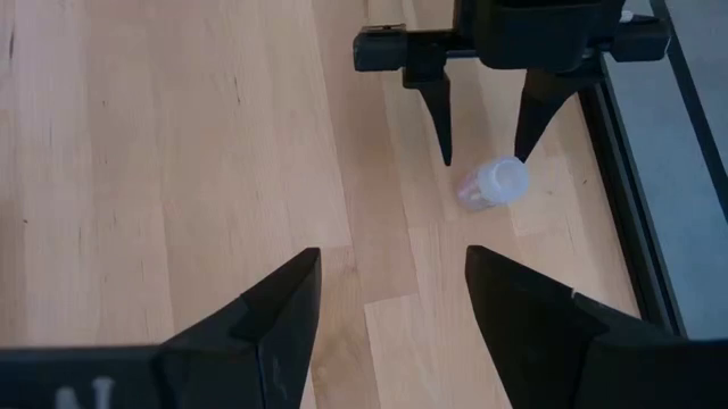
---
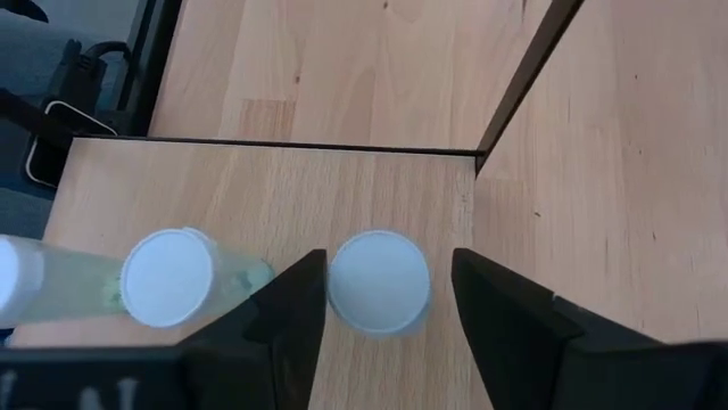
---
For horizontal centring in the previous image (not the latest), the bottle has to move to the left.
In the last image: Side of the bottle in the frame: left.
